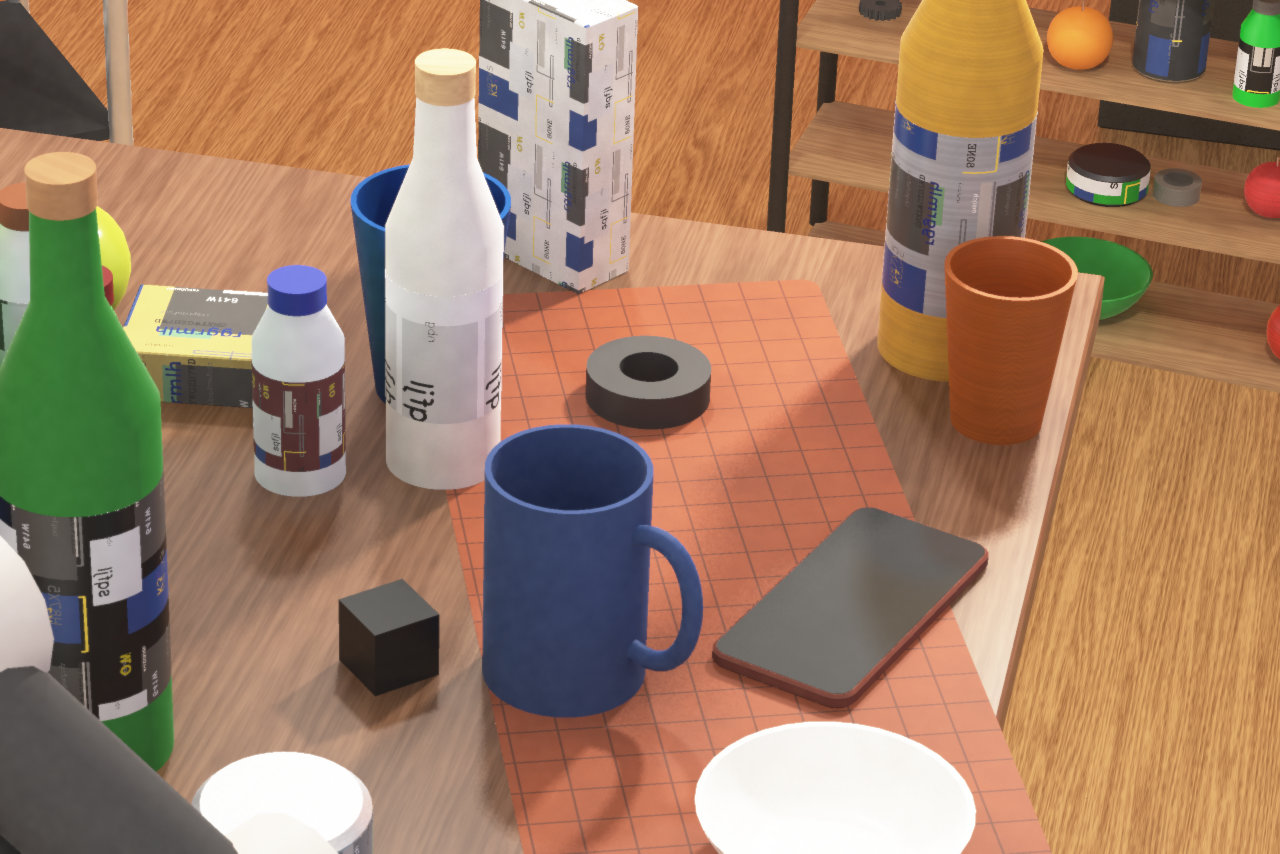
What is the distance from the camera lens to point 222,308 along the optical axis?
2.00m

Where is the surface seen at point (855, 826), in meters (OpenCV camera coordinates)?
(0.098, 0.181, 1.665)

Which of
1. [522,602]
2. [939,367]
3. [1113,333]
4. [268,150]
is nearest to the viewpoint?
[522,602]

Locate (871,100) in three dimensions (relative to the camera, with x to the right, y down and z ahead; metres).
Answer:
(0.272, -0.384, 4.308)

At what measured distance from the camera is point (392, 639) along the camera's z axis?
173.5cm

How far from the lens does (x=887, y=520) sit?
73.92 inches

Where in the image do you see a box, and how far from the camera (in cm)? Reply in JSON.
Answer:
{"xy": [197, 342], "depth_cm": 196.5}

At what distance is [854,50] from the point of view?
12.235ft

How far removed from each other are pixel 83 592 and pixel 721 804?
0.985 feet

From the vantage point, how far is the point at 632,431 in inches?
77.15

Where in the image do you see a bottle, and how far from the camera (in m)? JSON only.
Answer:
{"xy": [298, 387], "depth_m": 1.860}

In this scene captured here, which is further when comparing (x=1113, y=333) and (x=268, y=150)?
(x=268, y=150)

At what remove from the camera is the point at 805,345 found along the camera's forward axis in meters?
2.04

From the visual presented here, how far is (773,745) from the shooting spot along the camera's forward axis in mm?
1679

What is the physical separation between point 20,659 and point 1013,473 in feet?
2.66

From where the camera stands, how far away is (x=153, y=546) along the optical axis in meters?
1.63

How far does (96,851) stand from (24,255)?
706 mm

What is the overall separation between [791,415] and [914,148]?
0.16 m

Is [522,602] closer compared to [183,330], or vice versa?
[522,602]
